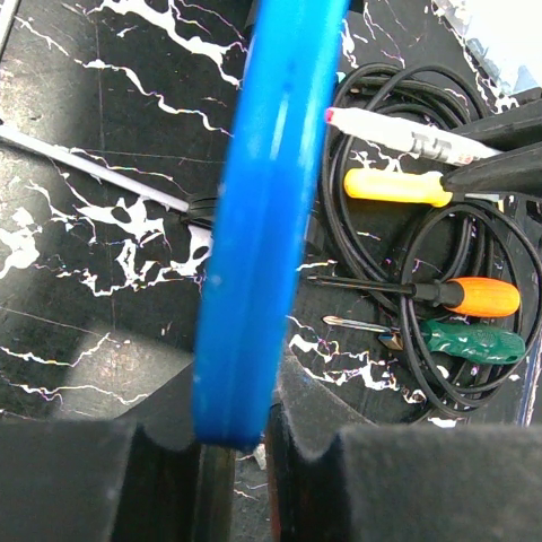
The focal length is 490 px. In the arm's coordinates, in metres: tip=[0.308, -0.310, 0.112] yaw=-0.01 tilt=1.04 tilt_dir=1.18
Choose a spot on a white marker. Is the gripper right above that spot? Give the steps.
White marker: at (413, 138)
Going straight down, the gripper lands at: (143, 322)
Gap right in the picture: about 0.052 m
Gap up in the picture: about 0.066 m
Picture right, in the arm's axes = (cos(yaw), sin(yaw)) = (cos(-0.01), sin(-0.01)) = (1.000, -0.010)
Picture up, in the arm's axes = (-sin(yaw), cos(yaw)) = (0.010, 1.000)
Move = gap right * picture right + gap up * picture up = 0.052 * (1.000, -0.010) + 0.066 * (0.010, 1.000) = (0.053, 0.065) m
Goal = tip + move = (0.308, -0.310) + (0.053, 0.065) = (0.361, -0.245) m
Length of the move = sqrt(0.053^2 + 0.065^2) = 0.084 m
Lined up (within 0.02 m)? 0.084 >= 0.02, so no
